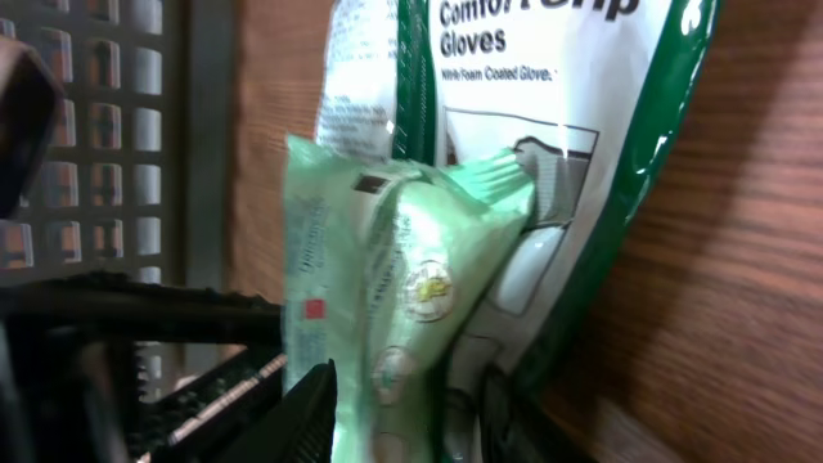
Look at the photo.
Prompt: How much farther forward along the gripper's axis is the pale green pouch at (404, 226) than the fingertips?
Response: 0.9 centimeters ahead.

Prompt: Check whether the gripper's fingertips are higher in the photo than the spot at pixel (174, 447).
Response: Yes.

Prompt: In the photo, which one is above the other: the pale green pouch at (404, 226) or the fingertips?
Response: The pale green pouch at (404, 226) appears above the fingertips in the photo.

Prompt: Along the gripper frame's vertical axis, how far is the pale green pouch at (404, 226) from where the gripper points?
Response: It's 3.5 centimeters up in the gripper's frame.

